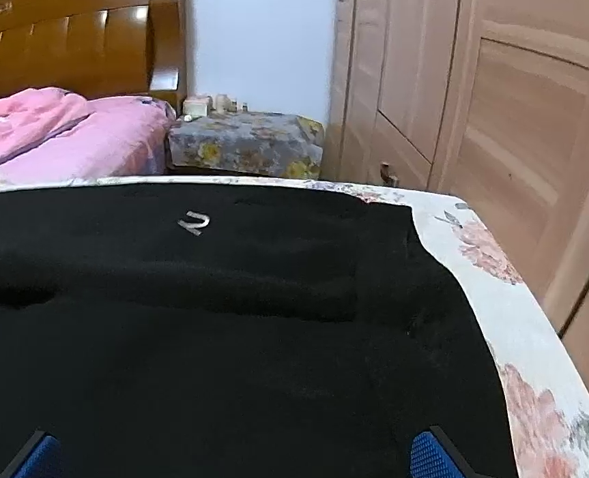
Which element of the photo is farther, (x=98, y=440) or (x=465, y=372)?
(x=465, y=372)

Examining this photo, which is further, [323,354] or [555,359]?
[555,359]

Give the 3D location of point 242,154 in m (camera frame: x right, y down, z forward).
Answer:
(-0.168, -0.288, 1.409)

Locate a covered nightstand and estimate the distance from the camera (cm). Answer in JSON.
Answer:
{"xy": [243, 146], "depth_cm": 139.8}

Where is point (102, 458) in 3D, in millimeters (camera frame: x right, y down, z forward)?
(-93, 105, 170)

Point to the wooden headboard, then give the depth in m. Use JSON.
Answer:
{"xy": [45, 43], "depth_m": 1.376}

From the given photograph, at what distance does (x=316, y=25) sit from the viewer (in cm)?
153.8

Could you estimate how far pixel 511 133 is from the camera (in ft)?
1.389

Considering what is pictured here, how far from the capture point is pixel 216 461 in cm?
17.7

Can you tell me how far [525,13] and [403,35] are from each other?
439 mm

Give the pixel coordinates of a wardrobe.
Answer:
(577, 105)

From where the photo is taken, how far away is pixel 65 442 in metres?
0.174

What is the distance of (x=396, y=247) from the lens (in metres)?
0.348

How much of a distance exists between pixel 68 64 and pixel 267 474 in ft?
5.638

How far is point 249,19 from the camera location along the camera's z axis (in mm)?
1526

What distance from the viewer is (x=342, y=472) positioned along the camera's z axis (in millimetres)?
177

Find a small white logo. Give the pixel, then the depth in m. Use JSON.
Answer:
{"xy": [193, 221], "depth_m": 0.370}

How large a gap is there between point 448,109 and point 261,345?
1.650 feet

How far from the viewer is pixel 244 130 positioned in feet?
4.772

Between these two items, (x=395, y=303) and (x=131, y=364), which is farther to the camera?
(x=395, y=303)

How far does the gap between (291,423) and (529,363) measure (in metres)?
0.211
